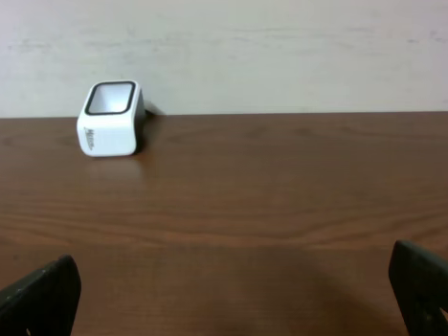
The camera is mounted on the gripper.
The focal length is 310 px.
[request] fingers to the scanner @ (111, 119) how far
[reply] Roughly 413 millimeters
